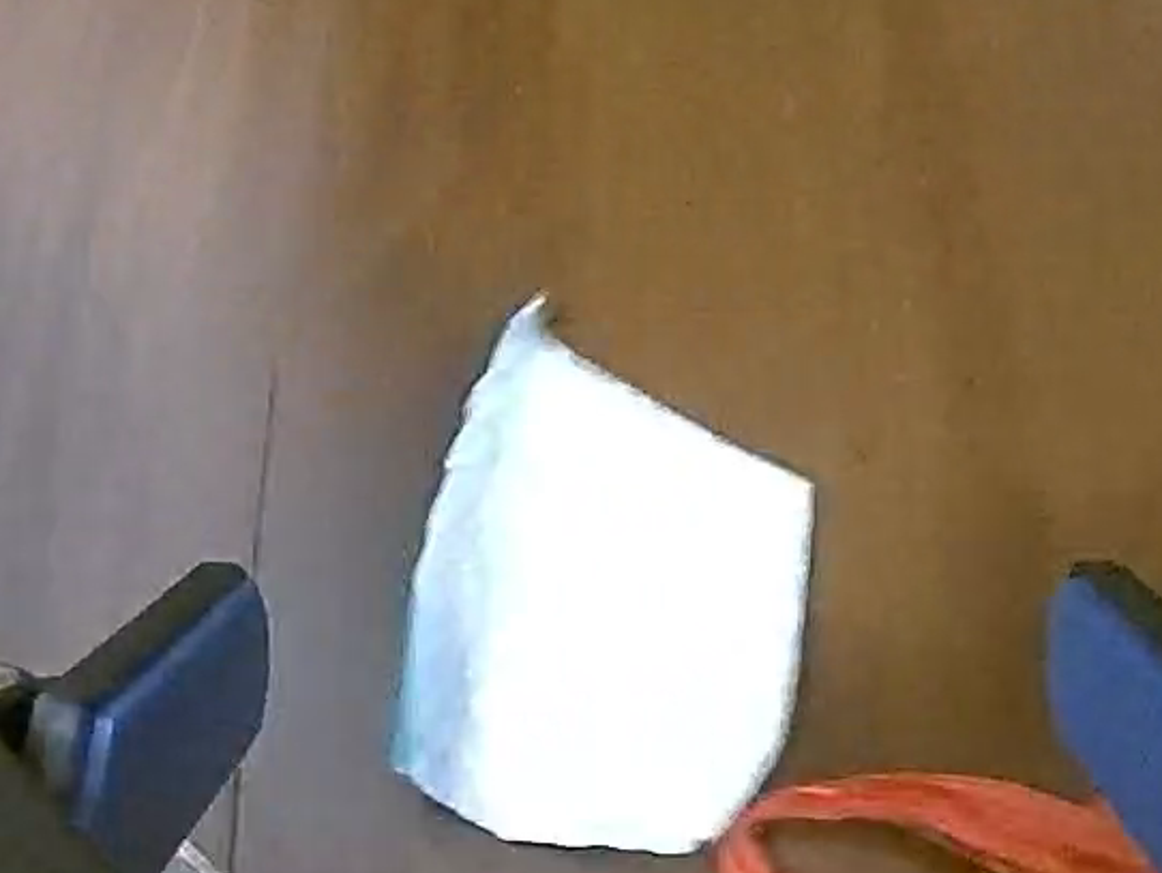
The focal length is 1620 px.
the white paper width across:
3 inches
